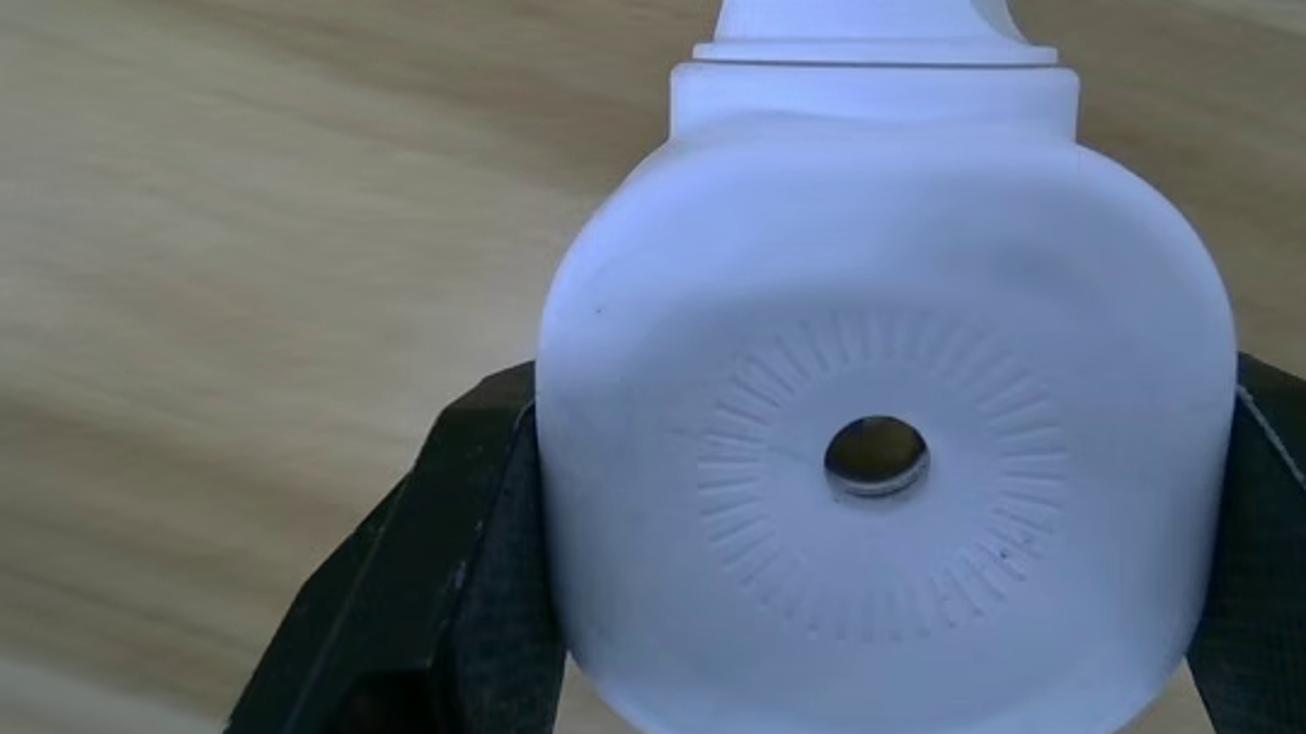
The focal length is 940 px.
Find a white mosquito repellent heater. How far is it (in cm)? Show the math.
Pixel: (885, 354)
Edge pixels: (580, 236), (1205, 250)
Size in the image = √((1205 - 580)² + (250 - 236)²) = 625 px
True size ≈ 5.0 cm
Depth = focal length × true size / size in the image = 940 × 5.0 / 625 = 7.5 cm
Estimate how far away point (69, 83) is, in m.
0.13
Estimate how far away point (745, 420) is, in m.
0.08
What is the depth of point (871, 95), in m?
0.07
